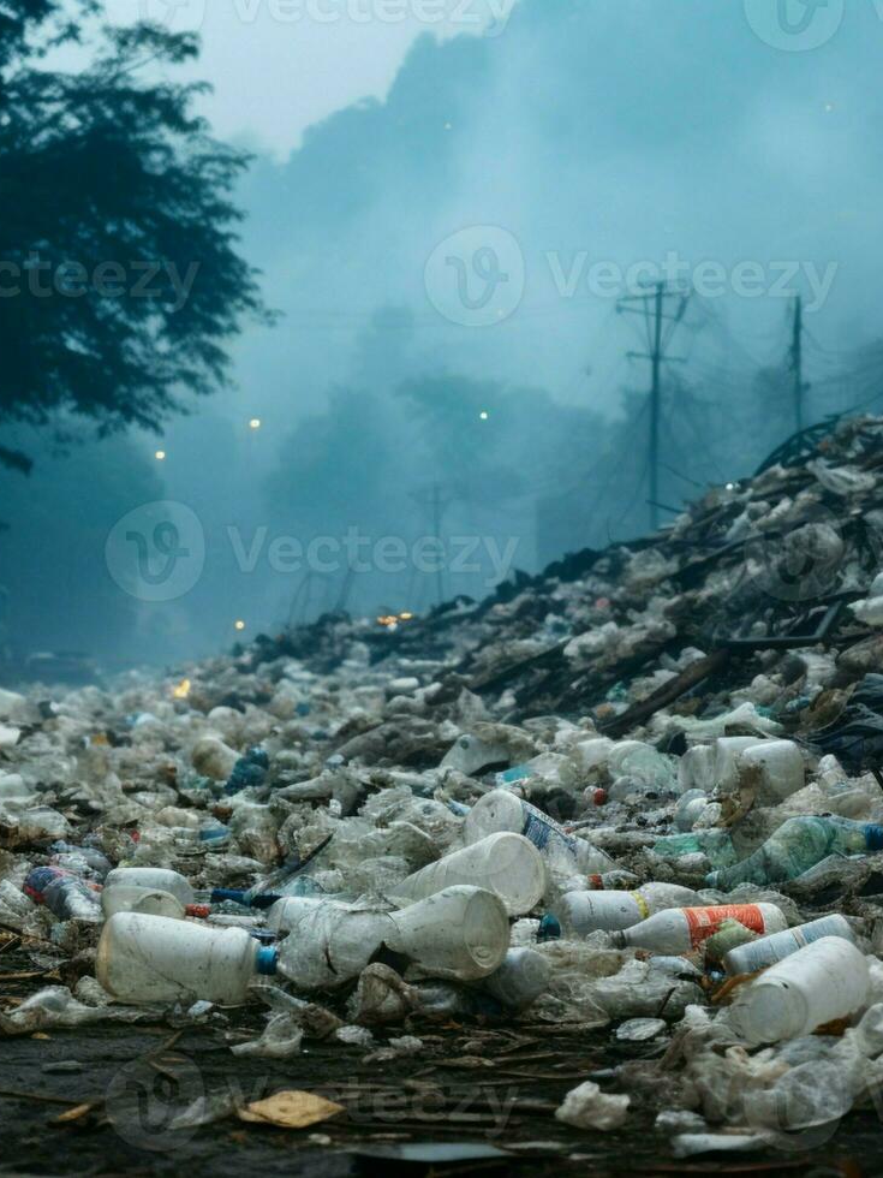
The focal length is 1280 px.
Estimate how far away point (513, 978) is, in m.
2.229
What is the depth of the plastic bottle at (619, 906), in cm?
264.1
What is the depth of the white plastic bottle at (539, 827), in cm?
305.9
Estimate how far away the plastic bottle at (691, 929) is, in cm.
248.8
